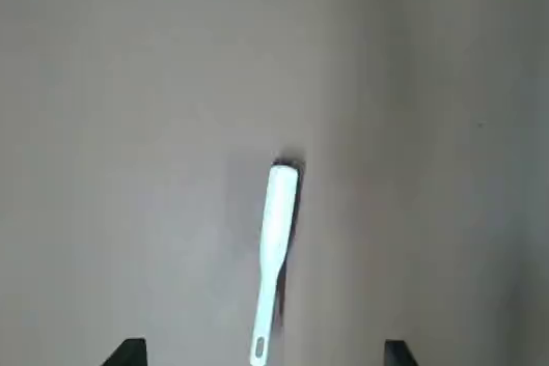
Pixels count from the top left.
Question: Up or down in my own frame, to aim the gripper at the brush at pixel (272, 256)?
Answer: You'd move down.

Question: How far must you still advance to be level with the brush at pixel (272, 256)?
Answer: Looks like 16 in.

